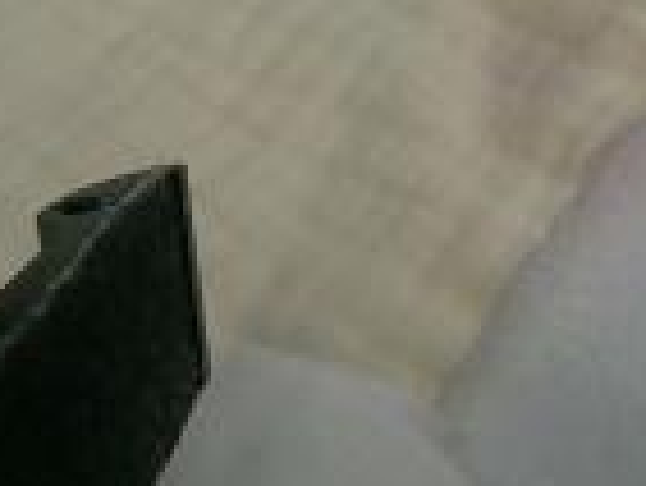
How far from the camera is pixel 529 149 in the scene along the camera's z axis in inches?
6.04

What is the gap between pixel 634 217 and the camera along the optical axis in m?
0.145

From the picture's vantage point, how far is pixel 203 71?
16.7cm

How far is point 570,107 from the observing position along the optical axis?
156 mm

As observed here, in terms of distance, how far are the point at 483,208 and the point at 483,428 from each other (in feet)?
0.113

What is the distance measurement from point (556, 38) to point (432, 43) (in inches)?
0.83

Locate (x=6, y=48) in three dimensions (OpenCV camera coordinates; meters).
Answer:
(-0.051, -0.032, 0.173)

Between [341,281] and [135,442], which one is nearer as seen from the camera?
[135,442]

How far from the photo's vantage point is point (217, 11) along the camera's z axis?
174mm

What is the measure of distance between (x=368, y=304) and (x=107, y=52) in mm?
64

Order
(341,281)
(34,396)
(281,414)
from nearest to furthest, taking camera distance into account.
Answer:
(34,396) → (281,414) → (341,281)

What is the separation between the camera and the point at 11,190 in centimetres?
15.8

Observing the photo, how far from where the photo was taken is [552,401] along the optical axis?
132mm

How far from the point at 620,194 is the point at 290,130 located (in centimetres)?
5.3

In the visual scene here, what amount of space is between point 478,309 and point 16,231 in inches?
2.69

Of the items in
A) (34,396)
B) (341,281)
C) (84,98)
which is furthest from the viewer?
(84,98)

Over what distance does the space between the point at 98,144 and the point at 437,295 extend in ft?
0.192

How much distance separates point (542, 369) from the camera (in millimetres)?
135

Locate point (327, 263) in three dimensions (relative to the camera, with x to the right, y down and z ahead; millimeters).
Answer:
(1, 3, 147)

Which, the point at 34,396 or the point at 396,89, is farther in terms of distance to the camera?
the point at 396,89

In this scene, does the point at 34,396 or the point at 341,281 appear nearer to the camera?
the point at 34,396

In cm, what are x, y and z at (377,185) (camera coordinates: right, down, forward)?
(0.9, -0.9, 15.3)

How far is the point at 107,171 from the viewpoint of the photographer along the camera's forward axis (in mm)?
158
